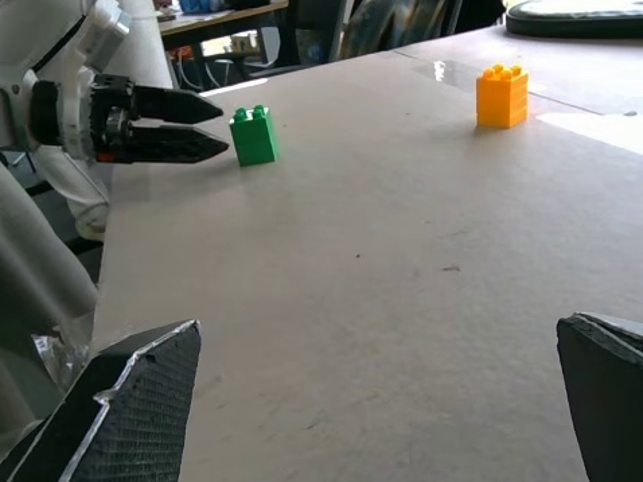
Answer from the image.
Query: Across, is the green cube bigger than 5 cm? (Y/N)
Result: N.
